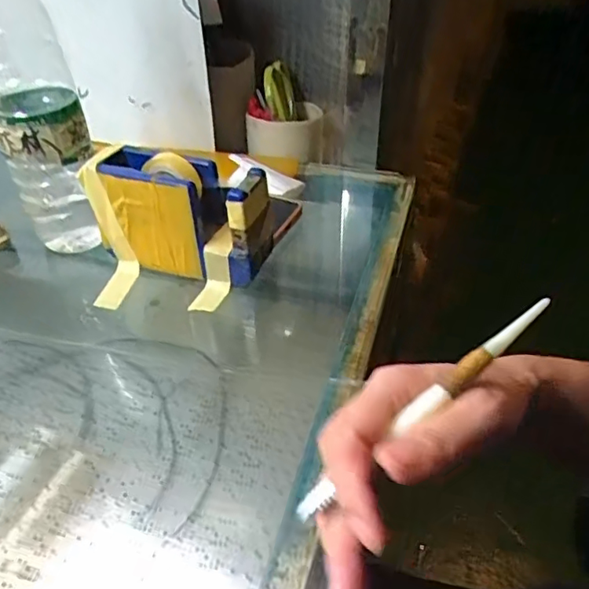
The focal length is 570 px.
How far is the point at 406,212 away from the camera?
56.1cm

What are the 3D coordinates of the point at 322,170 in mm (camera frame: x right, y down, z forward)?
(31, -126, 626)

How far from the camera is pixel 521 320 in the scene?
0.238 metres

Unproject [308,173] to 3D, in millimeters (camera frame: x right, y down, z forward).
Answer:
(16, -123, 627)

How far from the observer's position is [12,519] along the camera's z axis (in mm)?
301

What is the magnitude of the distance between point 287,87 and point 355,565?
587mm

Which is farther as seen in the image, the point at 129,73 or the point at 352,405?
the point at 129,73

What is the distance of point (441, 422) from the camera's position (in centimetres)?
21.6

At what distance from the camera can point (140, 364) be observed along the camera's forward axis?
602mm

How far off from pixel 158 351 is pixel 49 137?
252 mm

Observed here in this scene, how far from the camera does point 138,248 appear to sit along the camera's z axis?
0.471 meters

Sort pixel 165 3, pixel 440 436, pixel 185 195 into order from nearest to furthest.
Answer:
pixel 440 436 < pixel 185 195 < pixel 165 3

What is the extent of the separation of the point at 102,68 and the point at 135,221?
0.835 feet

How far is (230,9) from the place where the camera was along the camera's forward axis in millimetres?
757

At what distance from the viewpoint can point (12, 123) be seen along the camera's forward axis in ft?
1.454

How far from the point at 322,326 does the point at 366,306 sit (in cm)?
25.6

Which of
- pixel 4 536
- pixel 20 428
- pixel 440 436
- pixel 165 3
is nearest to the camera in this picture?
pixel 440 436

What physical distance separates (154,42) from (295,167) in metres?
0.175

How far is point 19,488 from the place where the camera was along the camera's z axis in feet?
1.040

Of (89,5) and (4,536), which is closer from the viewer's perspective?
(4,536)

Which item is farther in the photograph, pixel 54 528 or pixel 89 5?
pixel 89 5

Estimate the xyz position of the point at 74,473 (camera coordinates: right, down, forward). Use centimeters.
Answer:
(-12.6, 10.4, 32.1)

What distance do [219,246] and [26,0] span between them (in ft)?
0.681
